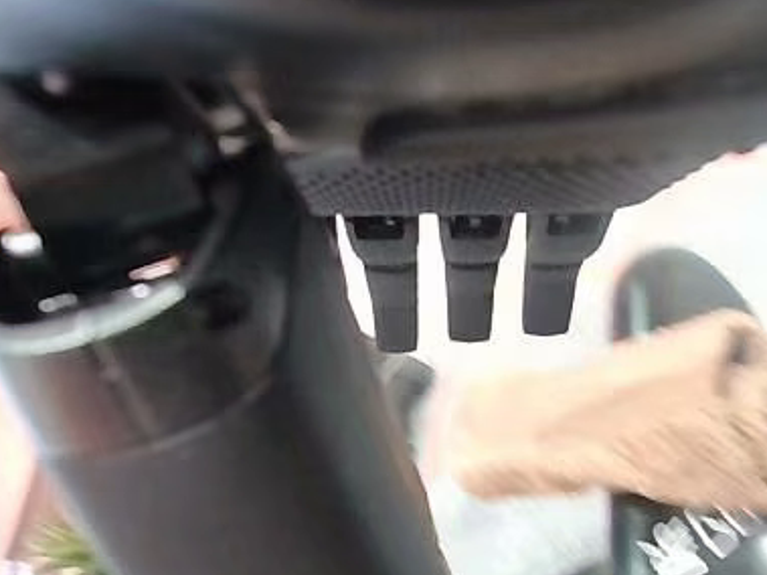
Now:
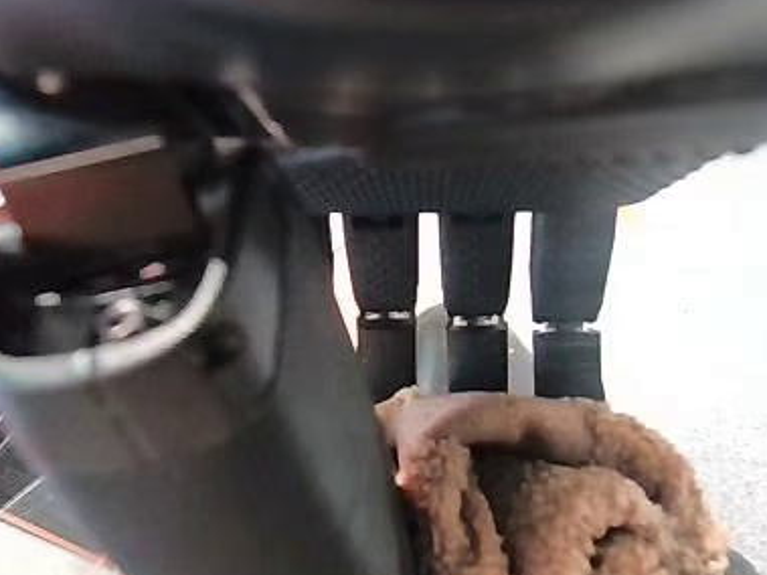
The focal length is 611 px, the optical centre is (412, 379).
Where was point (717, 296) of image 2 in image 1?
out of view
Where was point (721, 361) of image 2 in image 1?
out of view
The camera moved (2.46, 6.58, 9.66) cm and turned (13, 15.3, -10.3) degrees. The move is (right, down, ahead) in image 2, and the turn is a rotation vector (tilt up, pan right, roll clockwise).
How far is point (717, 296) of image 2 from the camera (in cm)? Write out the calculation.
Same point in image 1: out of view, so can't triangulate
Depth by eye ~ 67.0 cm
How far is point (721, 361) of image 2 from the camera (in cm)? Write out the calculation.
Same point in image 1: out of view, so can't triangulate
Depth by eye ~ 61.3 cm
